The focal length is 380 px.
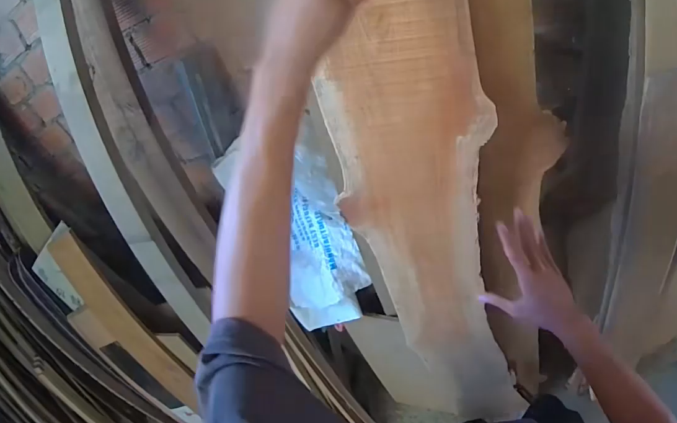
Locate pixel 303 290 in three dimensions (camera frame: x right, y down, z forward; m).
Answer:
(-0.102, 0.213, 1.028)

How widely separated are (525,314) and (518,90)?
322 millimetres

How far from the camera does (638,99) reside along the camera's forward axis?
0.428 m

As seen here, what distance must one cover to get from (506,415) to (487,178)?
1100mm

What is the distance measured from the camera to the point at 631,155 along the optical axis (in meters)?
0.486

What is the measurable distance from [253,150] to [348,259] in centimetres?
66.1

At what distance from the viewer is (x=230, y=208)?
0.316m

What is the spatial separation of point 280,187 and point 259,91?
8.1cm

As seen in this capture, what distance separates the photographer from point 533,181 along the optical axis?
565mm

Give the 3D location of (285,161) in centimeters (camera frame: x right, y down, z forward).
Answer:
(-4.6, -4.1, 32.1)

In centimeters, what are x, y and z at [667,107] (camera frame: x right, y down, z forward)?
(49.1, -14.8, 40.4)

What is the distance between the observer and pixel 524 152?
0.527 m

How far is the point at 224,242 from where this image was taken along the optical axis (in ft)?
1.045

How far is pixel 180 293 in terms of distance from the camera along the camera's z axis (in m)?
0.888

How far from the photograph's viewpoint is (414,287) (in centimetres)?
69.7

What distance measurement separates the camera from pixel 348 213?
1.950 feet

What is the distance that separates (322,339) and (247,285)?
1166 millimetres

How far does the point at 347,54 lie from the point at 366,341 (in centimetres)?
92.7
